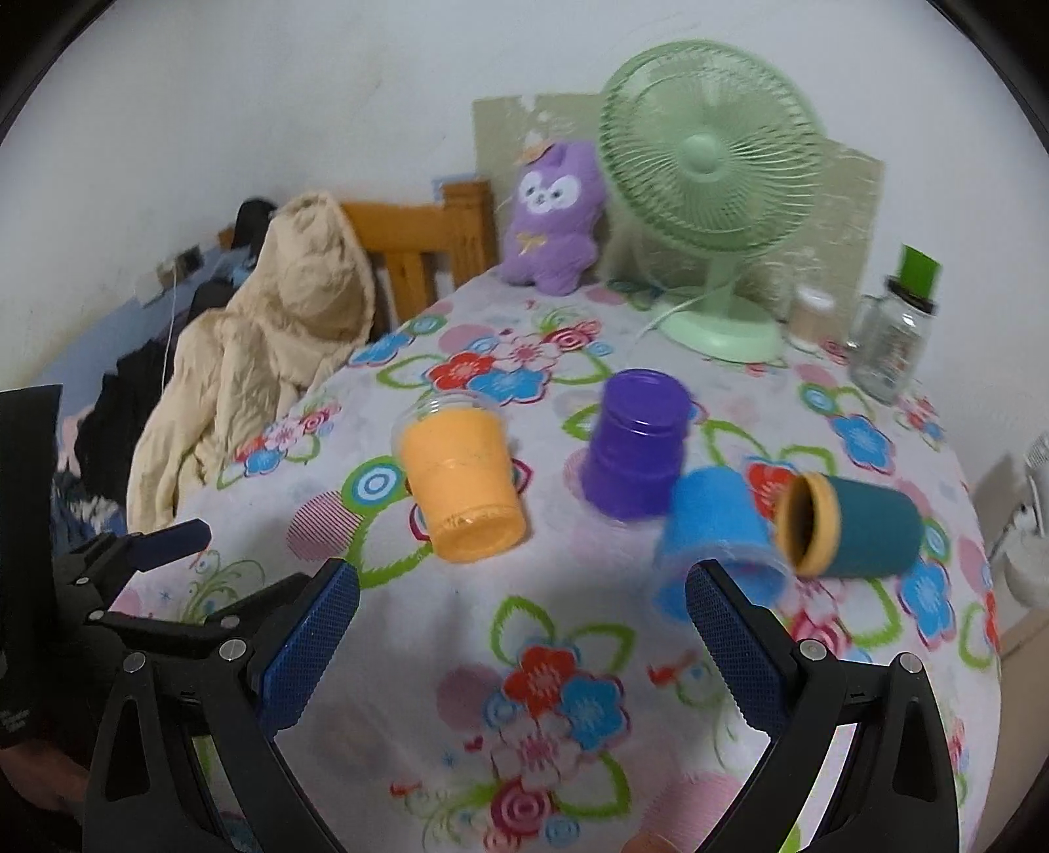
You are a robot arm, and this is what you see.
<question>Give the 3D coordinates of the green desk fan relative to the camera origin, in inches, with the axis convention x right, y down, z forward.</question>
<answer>(6.0, -9.0, 9.4)</answer>
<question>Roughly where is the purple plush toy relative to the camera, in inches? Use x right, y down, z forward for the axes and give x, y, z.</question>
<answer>(1.8, -11.6, 17.7)</answer>
